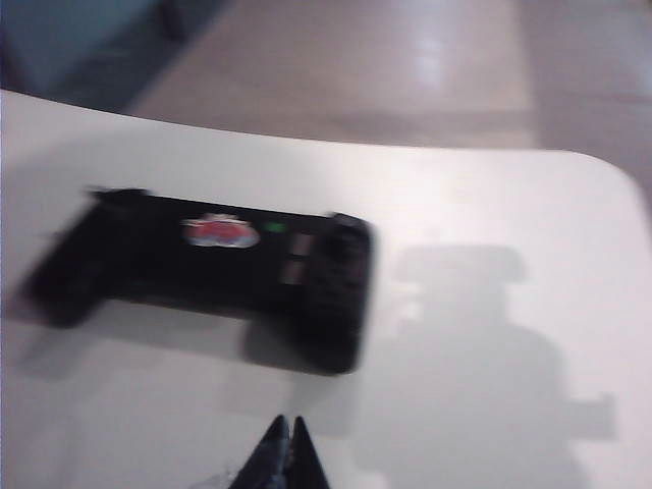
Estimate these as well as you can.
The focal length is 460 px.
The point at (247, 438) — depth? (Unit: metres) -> 0.260 metres
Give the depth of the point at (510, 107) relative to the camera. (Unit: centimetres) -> 179.0 centimetres
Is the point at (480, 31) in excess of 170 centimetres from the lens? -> Yes
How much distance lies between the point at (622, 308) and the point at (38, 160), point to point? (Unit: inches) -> 19.9 inches
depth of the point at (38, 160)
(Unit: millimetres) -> 442 millimetres
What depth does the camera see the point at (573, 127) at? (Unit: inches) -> 66.2 inches
